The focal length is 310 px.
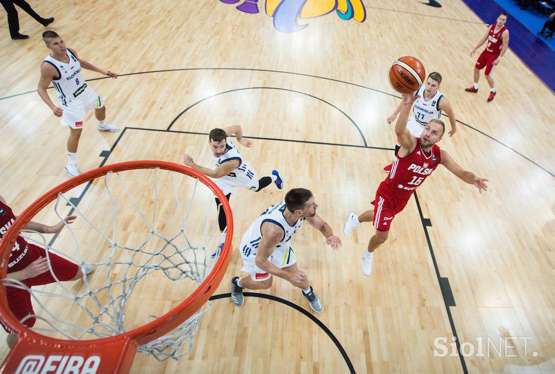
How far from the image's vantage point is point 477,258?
3785mm

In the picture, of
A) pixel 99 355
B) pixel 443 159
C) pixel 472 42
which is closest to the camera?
pixel 99 355

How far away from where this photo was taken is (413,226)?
4082 mm

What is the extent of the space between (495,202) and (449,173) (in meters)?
0.75

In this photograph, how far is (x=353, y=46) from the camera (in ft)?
27.0

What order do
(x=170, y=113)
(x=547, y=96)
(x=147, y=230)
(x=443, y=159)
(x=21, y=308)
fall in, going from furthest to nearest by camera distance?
(x=547, y=96), (x=170, y=113), (x=147, y=230), (x=443, y=159), (x=21, y=308)

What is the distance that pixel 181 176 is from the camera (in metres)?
4.41

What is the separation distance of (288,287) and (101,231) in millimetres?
2324

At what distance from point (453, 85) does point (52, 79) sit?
24.9 ft

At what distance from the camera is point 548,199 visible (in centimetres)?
459

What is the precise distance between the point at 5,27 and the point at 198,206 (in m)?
7.78

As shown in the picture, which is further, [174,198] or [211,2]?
[211,2]

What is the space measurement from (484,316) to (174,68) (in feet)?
22.6

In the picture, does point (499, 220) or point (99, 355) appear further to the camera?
point (499, 220)

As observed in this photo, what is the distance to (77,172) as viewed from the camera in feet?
14.2

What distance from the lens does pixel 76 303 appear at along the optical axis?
308 cm

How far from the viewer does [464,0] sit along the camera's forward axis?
39.1ft

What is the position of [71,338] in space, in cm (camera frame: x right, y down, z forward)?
(-152, 112, 227)

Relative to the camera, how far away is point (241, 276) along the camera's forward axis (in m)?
3.41

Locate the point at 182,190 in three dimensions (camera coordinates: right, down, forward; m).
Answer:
(-1.30, 0.05, 4.22)

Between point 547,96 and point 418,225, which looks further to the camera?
point 547,96

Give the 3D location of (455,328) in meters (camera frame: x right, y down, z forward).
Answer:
(1.84, 1.46, 3.17)

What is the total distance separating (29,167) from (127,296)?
294 cm
